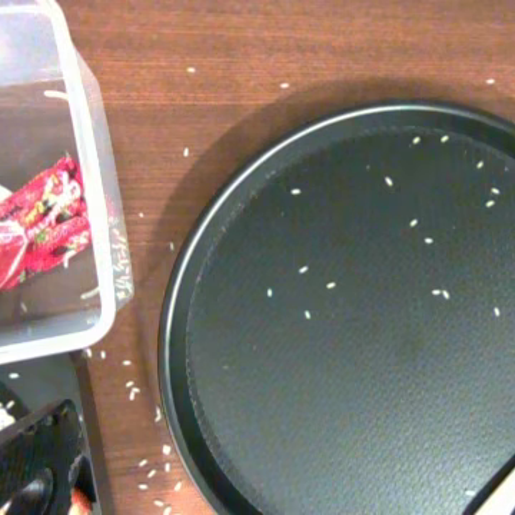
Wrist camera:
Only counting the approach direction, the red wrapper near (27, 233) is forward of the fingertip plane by 21.6 cm.
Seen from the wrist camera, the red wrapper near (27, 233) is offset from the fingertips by 19.0 cm to the left.
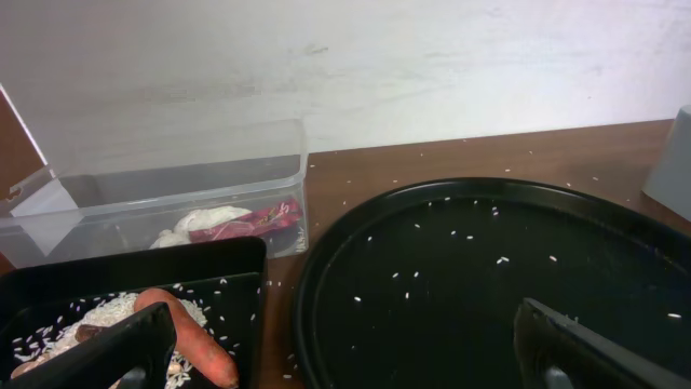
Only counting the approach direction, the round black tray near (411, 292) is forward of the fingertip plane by 17.5 cm.
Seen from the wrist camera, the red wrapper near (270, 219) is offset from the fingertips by 7.6 cm to the left.
